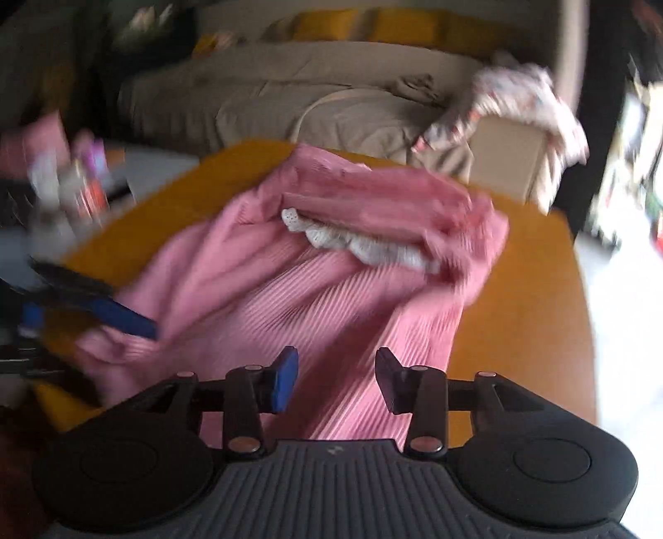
distance from camera to the point at (489,333) (inches)? A rough figure will do. Tell me briefly.
Approximately 9 inches.
Which is closest to the camera between the point at (493,308) and the point at (314,76)? Answer in a sentence.
It looks like the point at (493,308) is nearer.
The point at (228,192) and the point at (492,327): which one is nearer to the camera? Answer in a sentence.
The point at (492,327) is in front.
Depth comparison between the point at (251,293) and the point at (188,96): which is farther? Answer in a sentence.
The point at (188,96) is further.
